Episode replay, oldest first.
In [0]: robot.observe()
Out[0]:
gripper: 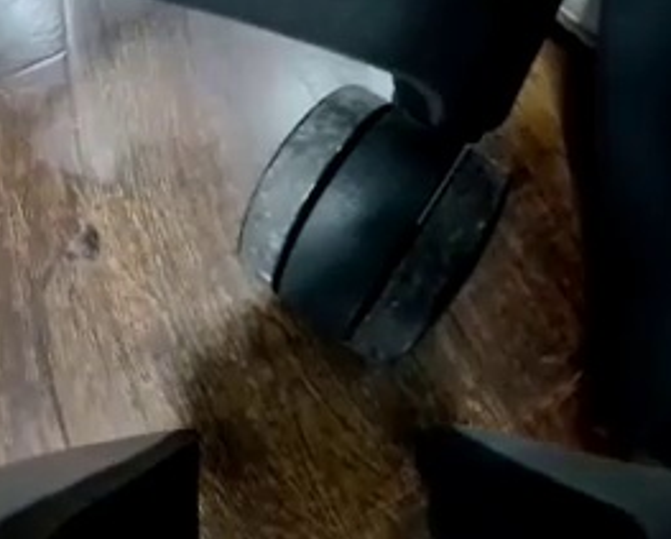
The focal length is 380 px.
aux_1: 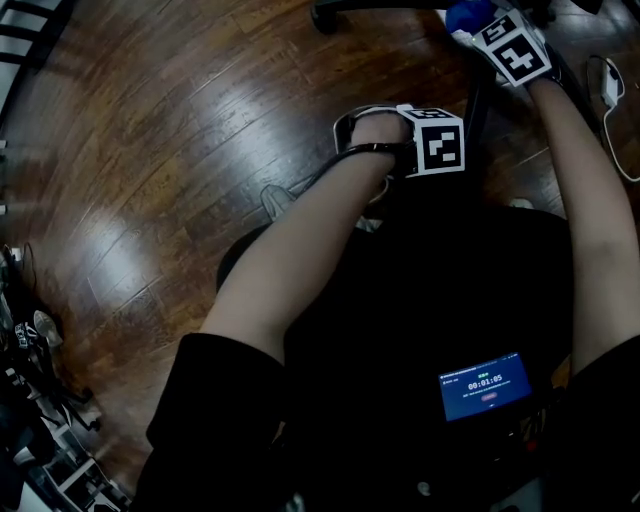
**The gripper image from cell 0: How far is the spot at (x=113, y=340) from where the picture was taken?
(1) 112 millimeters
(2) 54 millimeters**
1

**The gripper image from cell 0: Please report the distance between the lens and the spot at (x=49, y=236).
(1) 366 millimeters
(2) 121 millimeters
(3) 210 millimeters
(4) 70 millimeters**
2

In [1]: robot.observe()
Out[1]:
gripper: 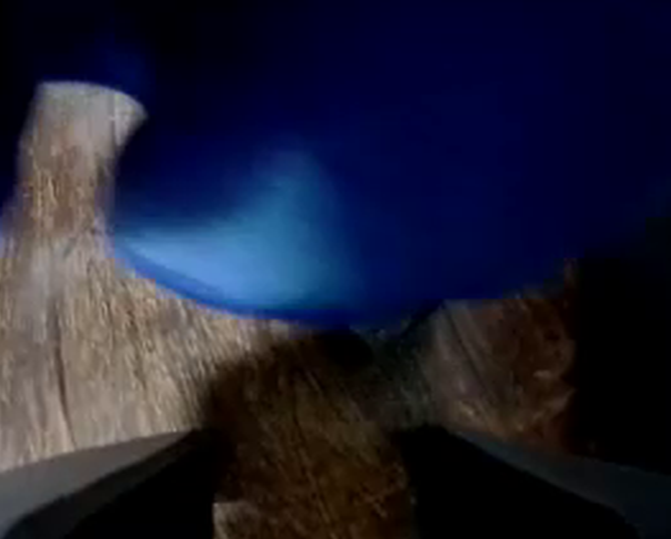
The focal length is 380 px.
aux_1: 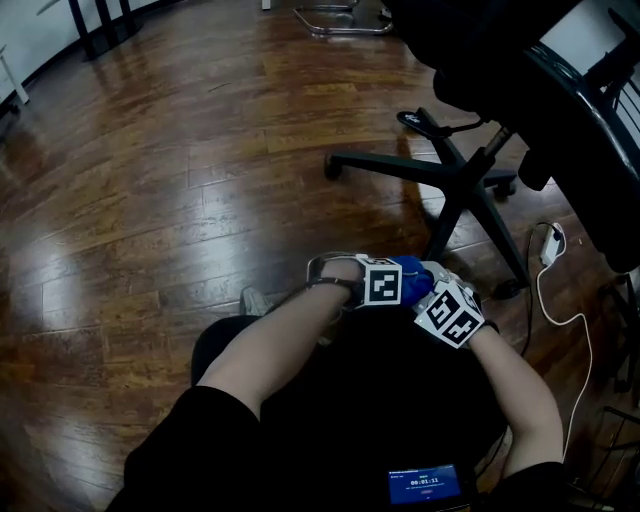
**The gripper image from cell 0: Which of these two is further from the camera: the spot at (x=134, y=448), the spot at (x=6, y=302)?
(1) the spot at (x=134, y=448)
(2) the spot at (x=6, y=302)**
2

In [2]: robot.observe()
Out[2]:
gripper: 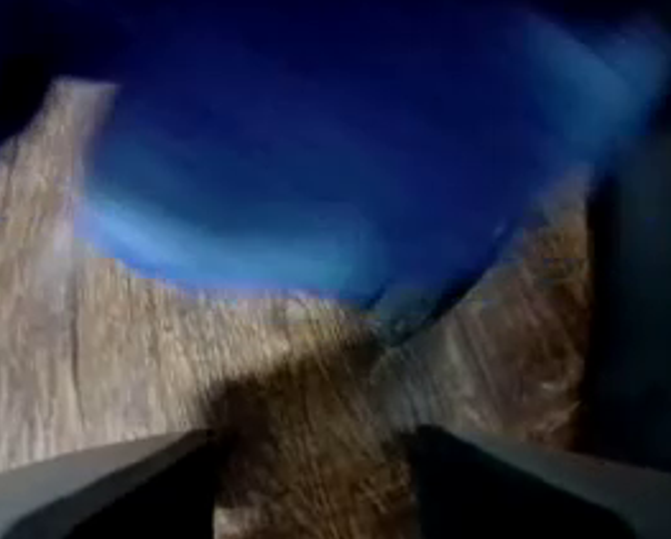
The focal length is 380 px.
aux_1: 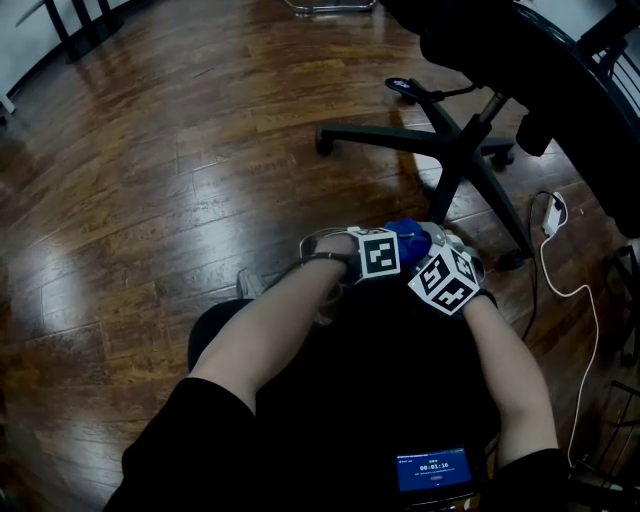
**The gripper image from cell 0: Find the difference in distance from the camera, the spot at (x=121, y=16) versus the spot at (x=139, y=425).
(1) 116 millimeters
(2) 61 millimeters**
2

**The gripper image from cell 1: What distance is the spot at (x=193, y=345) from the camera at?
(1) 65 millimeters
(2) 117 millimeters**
2

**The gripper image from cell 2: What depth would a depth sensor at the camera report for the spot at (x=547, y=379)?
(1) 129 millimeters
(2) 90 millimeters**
1

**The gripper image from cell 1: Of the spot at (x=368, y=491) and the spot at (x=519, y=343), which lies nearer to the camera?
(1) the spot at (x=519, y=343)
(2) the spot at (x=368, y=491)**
2

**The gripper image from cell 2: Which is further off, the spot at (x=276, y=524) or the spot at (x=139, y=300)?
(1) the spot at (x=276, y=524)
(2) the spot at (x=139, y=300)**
2

